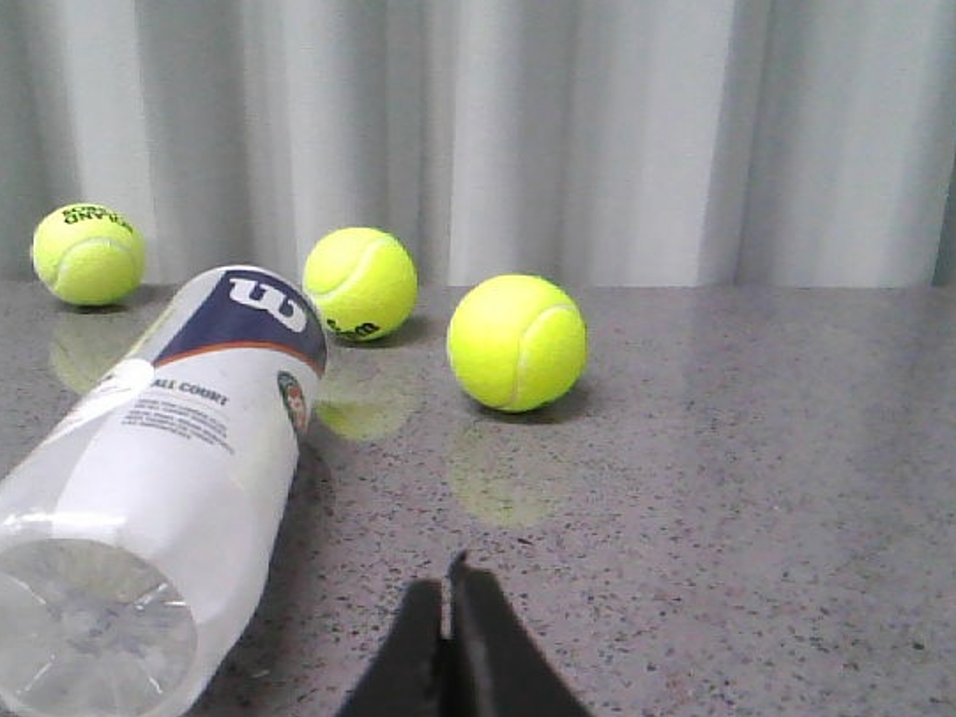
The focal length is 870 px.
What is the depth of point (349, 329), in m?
0.519
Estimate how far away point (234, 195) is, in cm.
66.9
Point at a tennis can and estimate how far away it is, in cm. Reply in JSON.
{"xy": [161, 495], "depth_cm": 22.1}
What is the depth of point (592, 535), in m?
0.325
